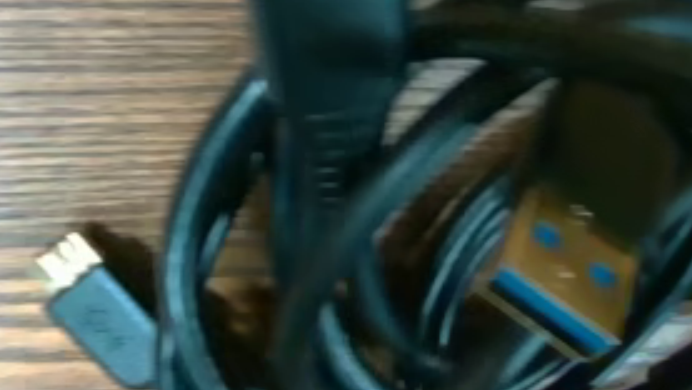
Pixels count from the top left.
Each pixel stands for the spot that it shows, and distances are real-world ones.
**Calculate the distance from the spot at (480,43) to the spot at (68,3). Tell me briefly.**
About 5.9 centimetres.

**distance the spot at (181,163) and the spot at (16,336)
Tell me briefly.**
roughly 4.2 centimetres

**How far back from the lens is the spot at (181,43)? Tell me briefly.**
About 12.0 centimetres.

